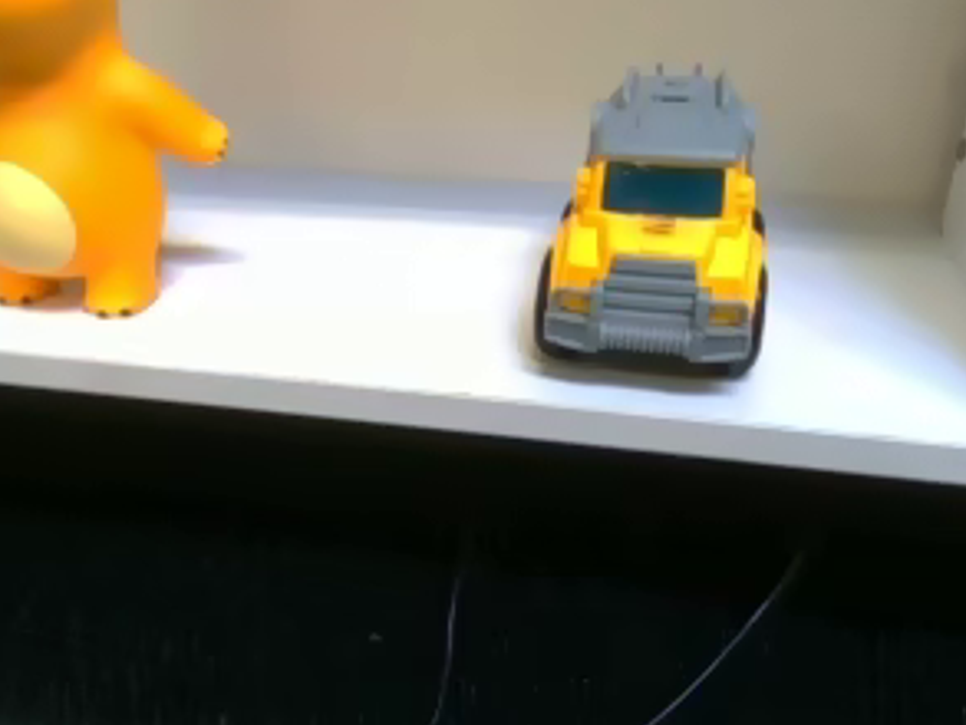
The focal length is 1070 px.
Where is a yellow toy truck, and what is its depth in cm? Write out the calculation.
Pixel: (657, 281)
Endpoints: (568, 208), (761, 227)
Apparent size = sqrt((761 - 568)^2 + (227 - 208)^2) = 194 px
Actual size: about 5.2 cm
Distance from the camera = focal length * actual size / apparent size = 1070 * 5.2 / 194 = 28.7 cm
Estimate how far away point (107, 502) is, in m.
0.42
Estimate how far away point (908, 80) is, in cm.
40.5
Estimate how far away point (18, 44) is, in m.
0.30
